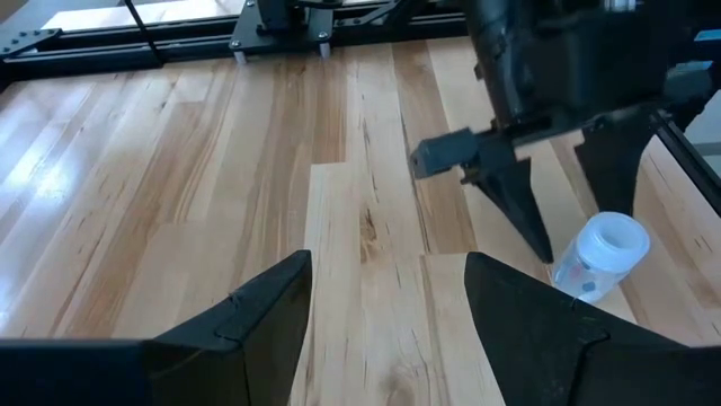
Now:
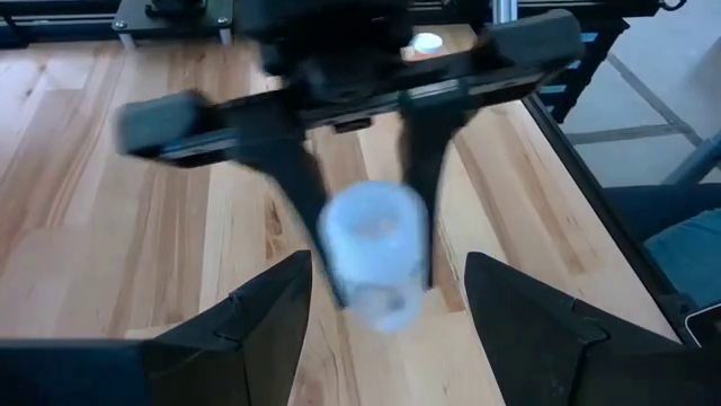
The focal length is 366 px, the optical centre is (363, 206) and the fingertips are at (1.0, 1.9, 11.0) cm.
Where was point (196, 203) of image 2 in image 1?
[296, 207]
